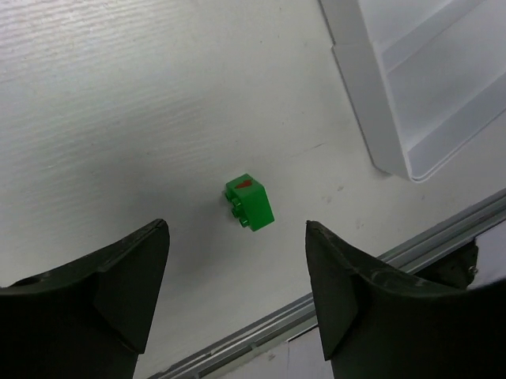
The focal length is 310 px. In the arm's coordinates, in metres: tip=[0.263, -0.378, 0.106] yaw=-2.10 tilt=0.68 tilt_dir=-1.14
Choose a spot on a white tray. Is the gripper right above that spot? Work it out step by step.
White tray: at (422, 62)
Where the gripper would land: (187, 176)
Gap right in the image ≈ 0.212 m
Gap up in the image ≈ 0.083 m
Image right, in the arm's axes = (cos(yaw), sin(yaw)) = (cos(-2.10), sin(-2.10)) = (-0.505, -0.863)
Image up, in the arm's axes = (-sin(yaw), cos(yaw)) = (0.863, -0.505)
Move = gap right × image right + gap up × image up = 0.212 × (-0.505, -0.863) + 0.083 × (0.863, -0.505) = (-0.035, -0.225) m
Target = tip + move = (0.263, -0.378) + (-0.035, -0.225) = (0.228, -0.603) m
Distance to move = √((-0.035)² + (-0.225)²) = 0.228 m
Lined up (within 0.02 m)? 0.228 ≥ 0.02, so no
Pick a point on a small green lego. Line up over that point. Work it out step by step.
Small green lego: at (245, 193)
Where the gripper would land: (187, 176)
Gap right in the image ≈ 0.034 m
Gap up in the image ≈ -0.009 m
Image right, in the arm's axes = (cos(yaw), sin(yaw)) = (cos(-2.10), sin(-2.10)) = (-0.505, -0.863)
Image up, in the arm's axes = (-sin(yaw), cos(yaw)) = (0.863, -0.505)
Move = gap right × image right + gap up × image up = 0.034 × (-0.505, -0.863) + (-0.009) × (0.863, -0.505) = (-0.025, -0.025) m
Target = tip + move = (0.263, -0.378) + (-0.025, -0.025) = (0.238, -0.403) m
Distance to move = √((-0.025)² + (-0.025)²) = 0.035 m
Lined up before the move (within 0.02 m)? 0.035 ≥ 0.02, so no
